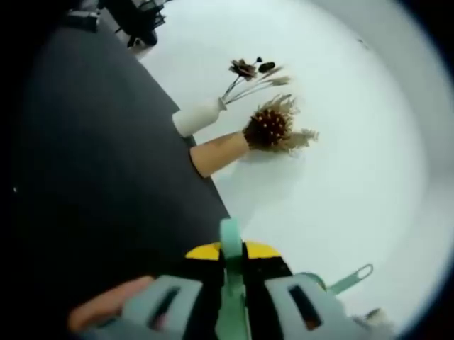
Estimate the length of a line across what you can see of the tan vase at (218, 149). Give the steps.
Physical size ≈ 7.0 cm
Opposite edges: (213, 139), (226, 165)
Size in pixels = sqrt((226 - 213)^2 + (165 - 139)^2) = 29 px
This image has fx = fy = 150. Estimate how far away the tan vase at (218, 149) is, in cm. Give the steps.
Distance from the camera = focal length * physical size / size in pixels = 150 * 7.0 / 29 = 36.2 cm
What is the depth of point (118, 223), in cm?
7.8
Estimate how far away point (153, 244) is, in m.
0.104
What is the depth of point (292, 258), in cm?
46.2
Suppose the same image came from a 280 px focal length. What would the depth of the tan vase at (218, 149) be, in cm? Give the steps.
Distance from the camera = focal length * physical size / size in pixels = 280 * 7.0 / 29 = 67.6 cm
